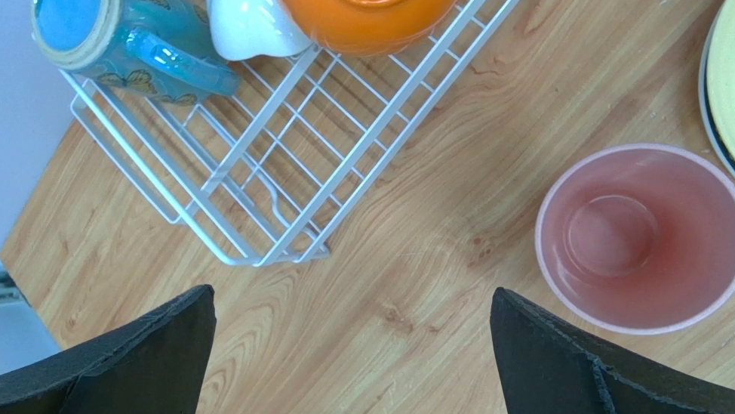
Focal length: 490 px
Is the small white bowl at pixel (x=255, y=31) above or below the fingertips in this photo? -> above
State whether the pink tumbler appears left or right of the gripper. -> right
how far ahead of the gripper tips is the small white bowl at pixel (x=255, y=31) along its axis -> 9.4 inches
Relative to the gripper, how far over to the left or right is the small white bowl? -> 2.7 inches to the left
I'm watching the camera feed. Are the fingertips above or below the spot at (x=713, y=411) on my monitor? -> above
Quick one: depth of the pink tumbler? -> 13.1 inches
